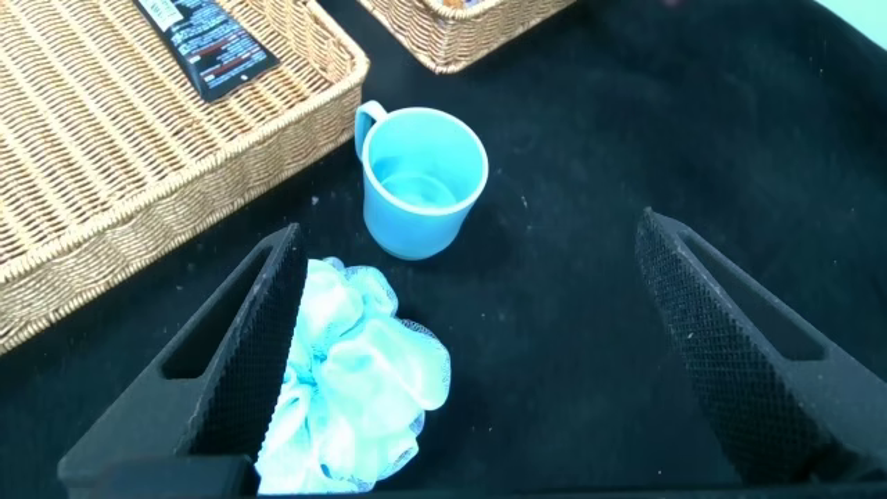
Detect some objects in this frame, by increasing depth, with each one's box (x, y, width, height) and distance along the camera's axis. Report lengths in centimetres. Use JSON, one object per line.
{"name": "wicker basket", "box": [0, 0, 369, 353], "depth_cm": 33.0}
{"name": "light blue mug", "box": [355, 101, 133, 160], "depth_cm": 34.1}
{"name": "black package", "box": [133, 0, 146, 103], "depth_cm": 36.4}
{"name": "wicker basket", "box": [359, 0, 216, 73], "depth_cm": 40.0}

